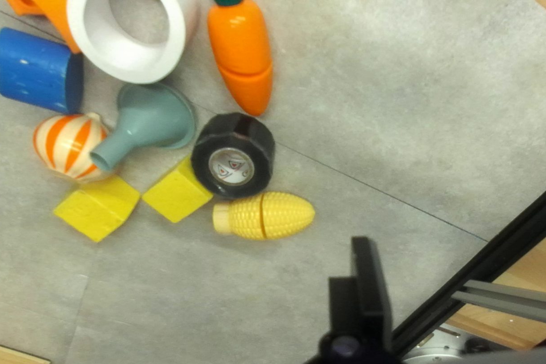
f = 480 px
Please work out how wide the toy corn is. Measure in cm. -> approximately 3.7 cm
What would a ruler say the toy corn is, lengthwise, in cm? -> approximately 8.1 cm
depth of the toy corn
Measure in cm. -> approximately 36.7 cm
